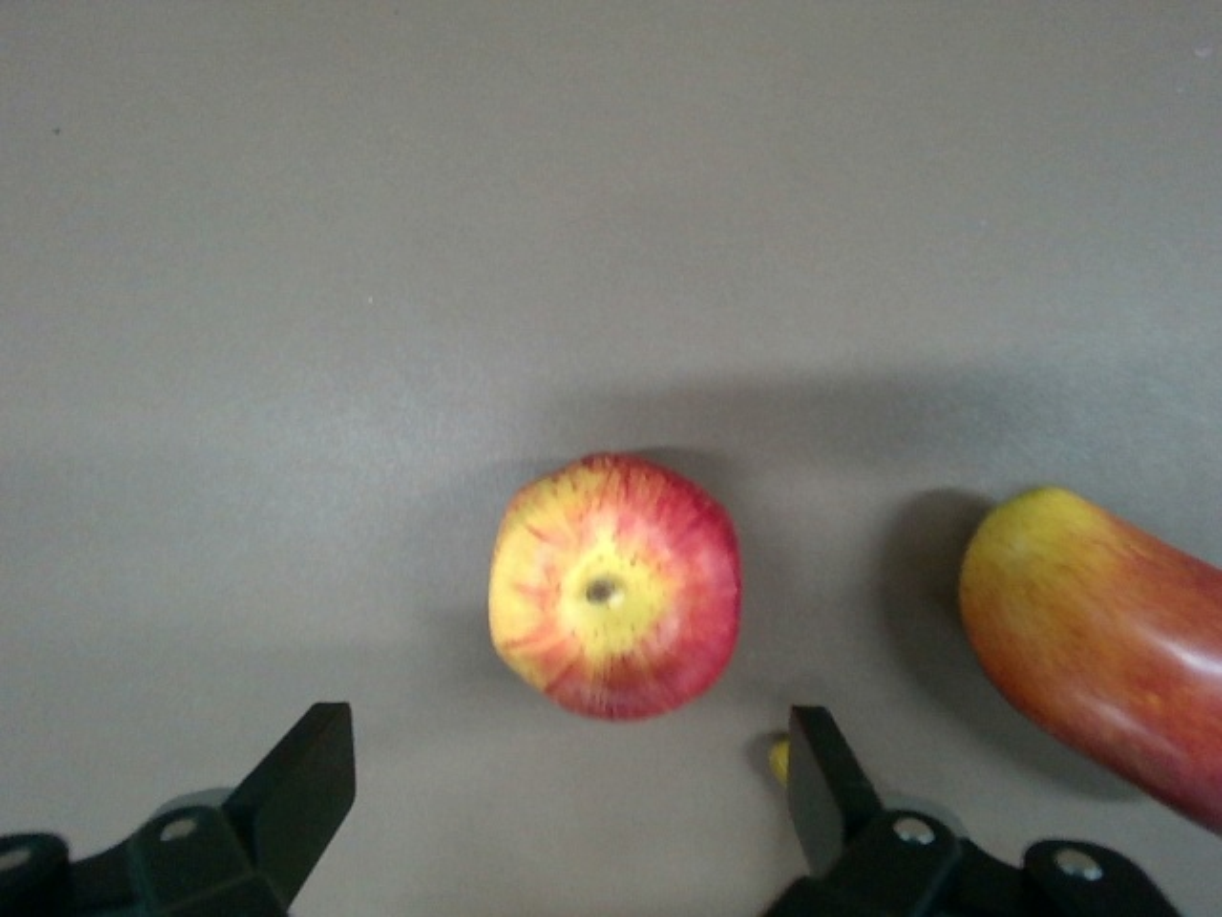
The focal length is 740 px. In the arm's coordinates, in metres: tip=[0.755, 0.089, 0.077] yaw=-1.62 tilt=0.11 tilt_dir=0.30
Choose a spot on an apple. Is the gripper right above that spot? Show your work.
Apple: at (617, 581)
Spot straight below the gripper: (580, 712)
Error right in the picture ≈ 0.010 m
Error up in the picture ≈ 0.034 m
Picture right, in the arm's axes = (cos(yaw), sin(yaw)) = (cos(-1.62), sin(-1.62)) = (-0.049, -0.999)
Picture up, in the arm's axes = (-sin(yaw), cos(yaw)) = (0.999, -0.049)
Move = error right · picture right + error up · picture up = 0.010 · (-0.049, -0.999) + 0.034 · (0.999, -0.049) = (0.033, -0.012) m
Goal = tip + move = (0.755, 0.089) + (0.033, -0.012) = (0.788, 0.077) m
Length of the move = √(0.033² + (-0.012)²) = 0.035 m
Lined up (within 0.02 m)? 0.035 ≥ 0.02, so no
